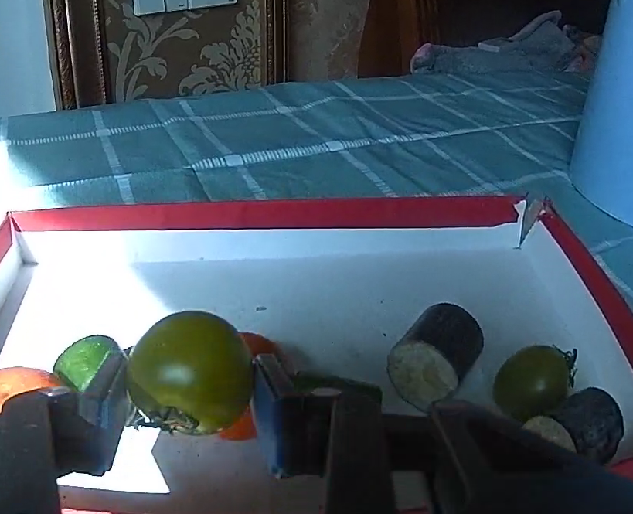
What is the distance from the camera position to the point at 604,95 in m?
0.41

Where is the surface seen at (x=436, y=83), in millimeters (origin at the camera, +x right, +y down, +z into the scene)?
(157, -214, 697)

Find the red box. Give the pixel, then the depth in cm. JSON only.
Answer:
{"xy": [254, 212], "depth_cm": 32.2}

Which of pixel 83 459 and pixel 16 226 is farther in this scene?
pixel 16 226

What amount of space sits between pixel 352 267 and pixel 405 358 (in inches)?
3.85

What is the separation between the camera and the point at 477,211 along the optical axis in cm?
34.4

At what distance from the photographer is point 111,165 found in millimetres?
435

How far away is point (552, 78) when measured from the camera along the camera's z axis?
0.79 m

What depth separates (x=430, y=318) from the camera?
0.821 feet

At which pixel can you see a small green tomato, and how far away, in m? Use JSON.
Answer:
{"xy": [532, 382], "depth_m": 0.229}

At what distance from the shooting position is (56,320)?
27.2 cm

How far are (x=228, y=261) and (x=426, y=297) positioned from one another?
0.371ft

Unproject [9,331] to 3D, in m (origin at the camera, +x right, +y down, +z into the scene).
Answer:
(-0.153, 0.040, 0.260)

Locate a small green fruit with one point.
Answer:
(86, 359)

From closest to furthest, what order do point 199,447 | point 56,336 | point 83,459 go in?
point 83,459 → point 199,447 → point 56,336

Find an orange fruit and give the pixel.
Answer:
(6,389)

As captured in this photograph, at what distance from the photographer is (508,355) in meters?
0.28

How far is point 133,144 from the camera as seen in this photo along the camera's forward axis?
47.2 cm

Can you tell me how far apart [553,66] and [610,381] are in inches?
45.06

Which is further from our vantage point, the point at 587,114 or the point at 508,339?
the point at 587,114

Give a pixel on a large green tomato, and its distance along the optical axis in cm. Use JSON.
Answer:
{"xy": [189, 382], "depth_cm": 13.2}

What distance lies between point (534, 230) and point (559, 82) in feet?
1.77
